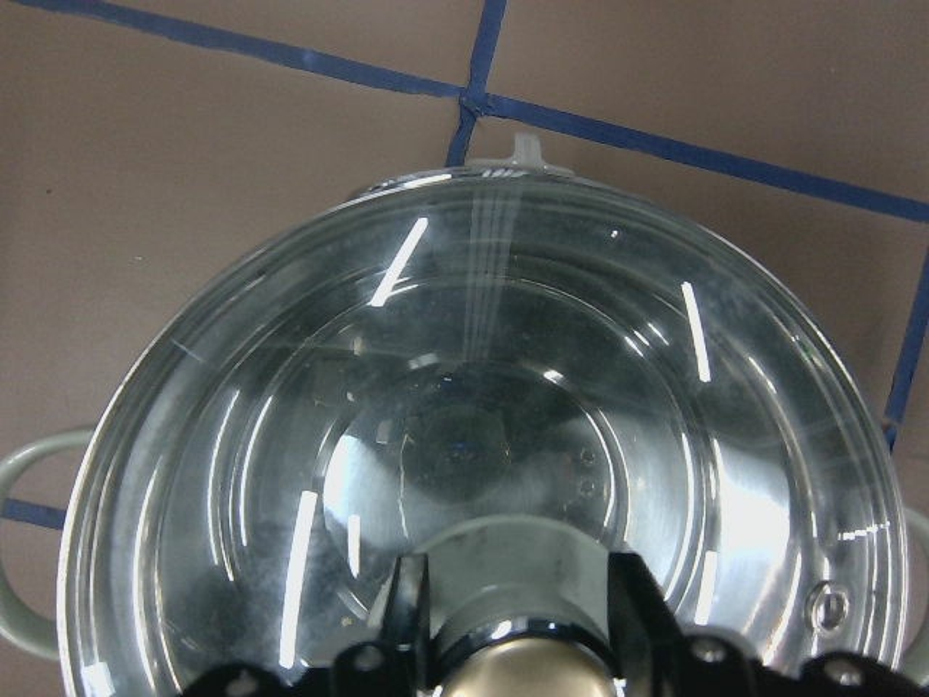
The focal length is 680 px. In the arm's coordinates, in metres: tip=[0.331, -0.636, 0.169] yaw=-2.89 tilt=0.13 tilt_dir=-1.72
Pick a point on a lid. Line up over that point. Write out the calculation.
Lid: at (475, 341)
Spot straight below the gripper: (517, 591)
Gap right in the picture ≈ -0.005 m
Gap up in the picture ≈ 0.061 m
Picture right, in the arm's axes = (cos(yaw), sin(yaw)) = (cos(-2.89), sin(-2.89)) = (-0.969, -0.249)
Picture up, in the arm's axes = (-sin(yaw), cos(yaw)) = (0.249, -0.969)
Move = gap right × picture right + gap up × picture up = -0.005 × (-0.969, -0.249) + 0.061 × (0.249, -0.969) = (0.020, -0.058) m
New position = tip + move = (0.331, -0.636) + (0.020, -0.058) = (0.351, -0.694) m
Length of the move = √(0.020² + (-0.058)²) = 0.061 m
Lined up before moving (within 0.02 m)? 0.061 ≥ 0.02, so no
